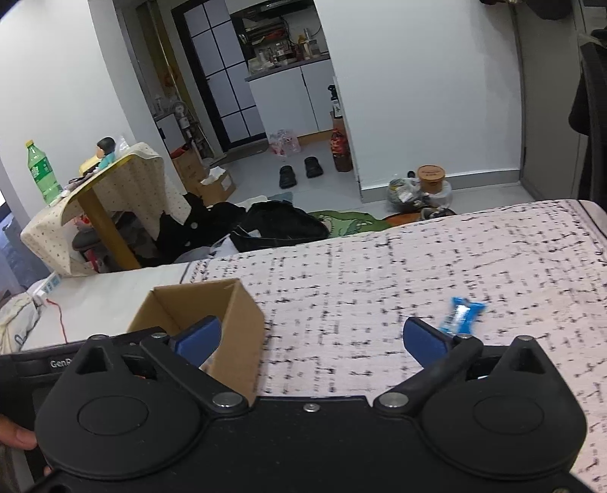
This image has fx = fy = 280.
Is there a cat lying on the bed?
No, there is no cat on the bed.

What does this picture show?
A black gripper with blue pads is held over a bed with a patterned cover, with a cardboard box and a small blue packet on it, and a cluttered room and kitchen area behind.

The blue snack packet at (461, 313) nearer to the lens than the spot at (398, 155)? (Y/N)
Y

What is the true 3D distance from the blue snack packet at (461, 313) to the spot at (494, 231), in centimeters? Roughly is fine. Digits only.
19

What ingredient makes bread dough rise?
Yeast

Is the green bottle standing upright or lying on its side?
Standing upright

